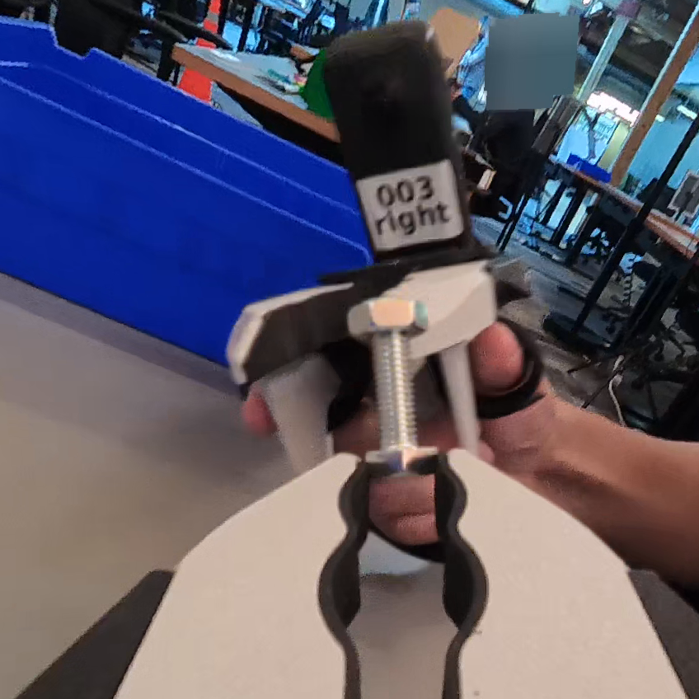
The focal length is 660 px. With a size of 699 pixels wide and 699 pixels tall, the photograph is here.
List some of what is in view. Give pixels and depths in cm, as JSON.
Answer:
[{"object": "bolt", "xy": [396, 386], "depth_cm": 13.5}]

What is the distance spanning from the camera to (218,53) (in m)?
1.98

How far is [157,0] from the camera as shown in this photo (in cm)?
485.1

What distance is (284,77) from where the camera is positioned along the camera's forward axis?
206.8cm

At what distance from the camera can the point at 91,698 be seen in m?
0.07

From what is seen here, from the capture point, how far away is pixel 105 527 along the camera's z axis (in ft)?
0.86

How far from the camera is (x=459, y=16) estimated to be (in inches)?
100.52

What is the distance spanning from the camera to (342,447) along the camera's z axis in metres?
0.24
